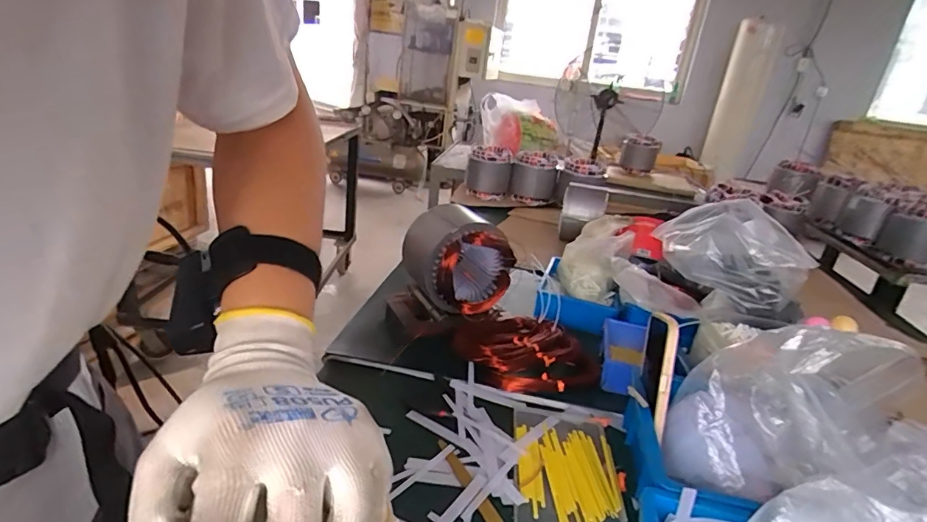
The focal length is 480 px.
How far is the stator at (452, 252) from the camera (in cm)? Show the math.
Endpoints: (402, 258), (516, 258)
True size ~ 19.2 cm
Apparent size = 516 - 402 = 114 px
Depth = focal length * true size / apparent size = 480 * 19.2 / 114 = 80.8 cm
